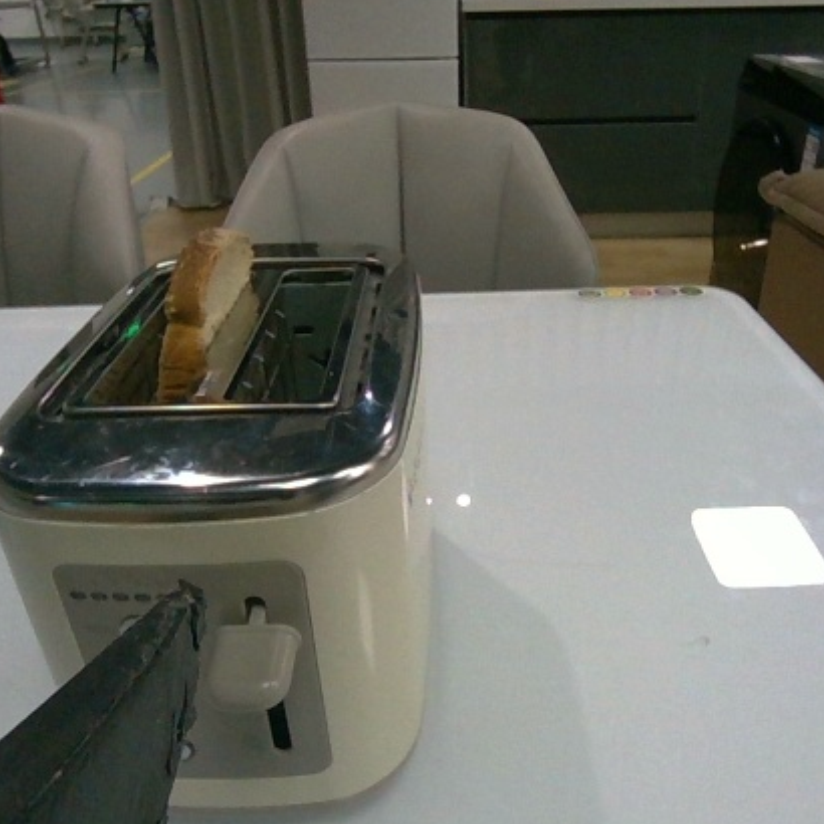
What's the camera depth reading for the lever in cm? A rough figure will do.
Answer:
25cm
What width must the gripper clear to close on the lever in cm? A rough figure will do.
Answer:
3cm
